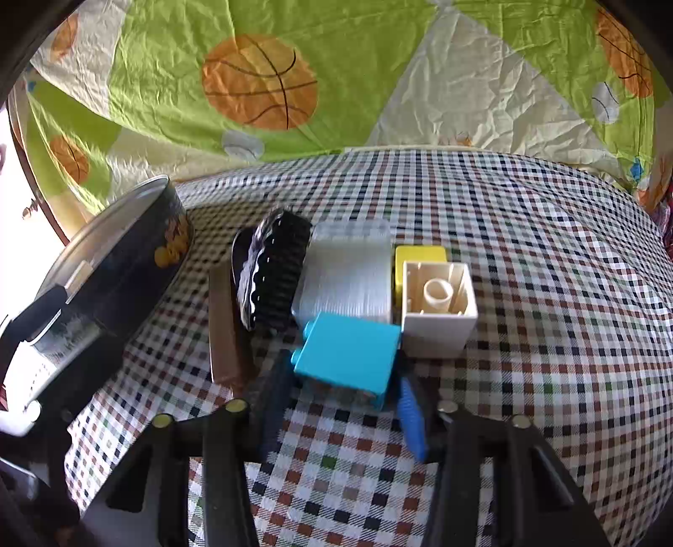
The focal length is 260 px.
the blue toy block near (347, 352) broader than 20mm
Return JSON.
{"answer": true}
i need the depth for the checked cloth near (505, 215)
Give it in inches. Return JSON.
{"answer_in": 7.7}
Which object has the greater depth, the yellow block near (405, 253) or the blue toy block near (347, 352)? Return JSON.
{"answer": "yellow block"}
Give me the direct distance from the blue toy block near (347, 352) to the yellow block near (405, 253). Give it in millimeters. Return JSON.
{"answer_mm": 70}
